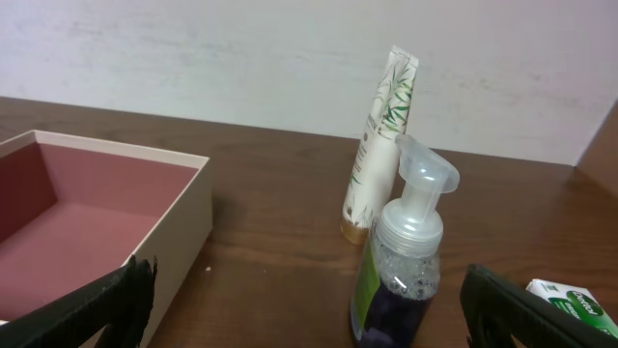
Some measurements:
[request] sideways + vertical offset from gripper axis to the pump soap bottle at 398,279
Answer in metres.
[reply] right by 0.056 / down by 0.068
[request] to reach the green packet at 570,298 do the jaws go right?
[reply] Yep
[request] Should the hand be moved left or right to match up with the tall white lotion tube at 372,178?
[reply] right
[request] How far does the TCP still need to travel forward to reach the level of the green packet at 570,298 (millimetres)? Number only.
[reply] 141
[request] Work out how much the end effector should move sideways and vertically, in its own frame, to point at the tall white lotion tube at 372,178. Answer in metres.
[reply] right by 0.065 / down by 0.064
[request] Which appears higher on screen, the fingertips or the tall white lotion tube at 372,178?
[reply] The tall white lotion tube at 372,178
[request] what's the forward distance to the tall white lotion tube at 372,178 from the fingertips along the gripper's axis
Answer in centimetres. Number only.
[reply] 21.2
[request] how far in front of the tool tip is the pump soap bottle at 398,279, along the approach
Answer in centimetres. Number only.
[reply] 7.5
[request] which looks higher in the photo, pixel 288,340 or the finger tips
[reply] The finger tips
